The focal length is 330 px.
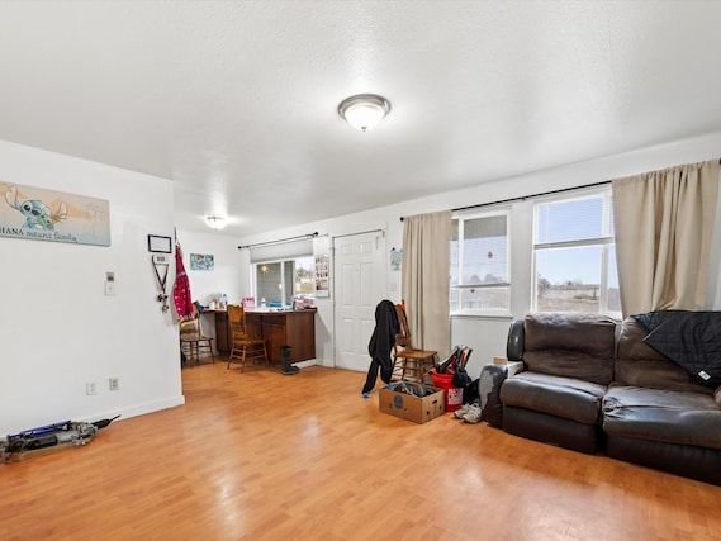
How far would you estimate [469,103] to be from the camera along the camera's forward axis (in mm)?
2196

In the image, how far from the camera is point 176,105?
6.88 feet

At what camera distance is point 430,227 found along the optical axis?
13.9ft

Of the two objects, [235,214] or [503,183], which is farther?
[235,214]

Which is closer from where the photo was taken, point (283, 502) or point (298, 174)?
point (283, 502)

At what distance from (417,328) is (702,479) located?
2597 mm

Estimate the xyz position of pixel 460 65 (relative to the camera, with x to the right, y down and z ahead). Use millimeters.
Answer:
(530, -1100, 1807)

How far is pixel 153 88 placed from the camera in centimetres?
191

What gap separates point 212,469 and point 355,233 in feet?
11.8

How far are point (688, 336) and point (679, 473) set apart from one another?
3.23ft

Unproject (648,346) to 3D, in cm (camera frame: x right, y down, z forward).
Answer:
(225, 60, 272)

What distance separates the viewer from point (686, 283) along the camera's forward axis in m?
2.79

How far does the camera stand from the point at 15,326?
2.53 meters

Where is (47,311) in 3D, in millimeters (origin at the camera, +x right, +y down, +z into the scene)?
(-2655, 344, 2691)

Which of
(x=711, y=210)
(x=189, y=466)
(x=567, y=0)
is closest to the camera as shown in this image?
(x=567, y=0)

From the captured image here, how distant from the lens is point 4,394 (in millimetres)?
2467

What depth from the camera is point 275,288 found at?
22.0 ft

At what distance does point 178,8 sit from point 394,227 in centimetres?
359

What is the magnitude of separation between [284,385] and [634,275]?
3.84 m

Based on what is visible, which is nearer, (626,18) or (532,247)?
(626,18)

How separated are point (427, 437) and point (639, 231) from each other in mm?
2554

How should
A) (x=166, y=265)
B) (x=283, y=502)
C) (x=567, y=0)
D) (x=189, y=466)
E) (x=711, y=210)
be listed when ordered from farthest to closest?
1. (x=166, y=265)
2. (x=711, y=210)
3. (x=189, y=466)
4. (x=283, y=502)
5. (x=567, y=0)

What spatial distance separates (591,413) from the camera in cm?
242
